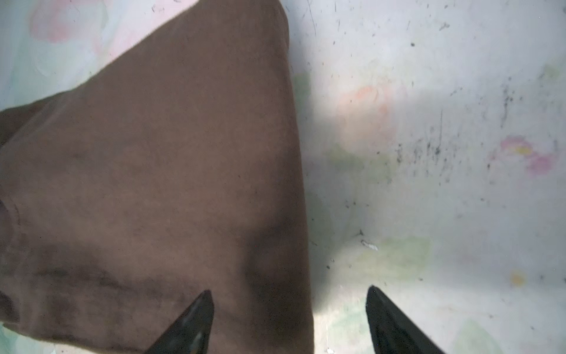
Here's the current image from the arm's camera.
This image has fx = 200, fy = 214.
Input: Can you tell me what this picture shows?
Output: A piece of brown fabric lies on a pale surface with faint coloured patterns and marks, with two dark gripper fingertips at the bottom edge.
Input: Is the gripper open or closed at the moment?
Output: The gripper is open, with a gap between its two fingers.
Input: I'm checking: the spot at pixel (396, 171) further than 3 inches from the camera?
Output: yes
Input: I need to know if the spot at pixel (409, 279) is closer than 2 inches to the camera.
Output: no
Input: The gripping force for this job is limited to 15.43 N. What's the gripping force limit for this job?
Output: The gripping force limit is 15.43 N.
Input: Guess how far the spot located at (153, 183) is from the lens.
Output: 5.7 inches
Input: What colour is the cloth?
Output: The cloth is brown.
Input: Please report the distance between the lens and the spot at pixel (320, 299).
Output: 5.8 inches
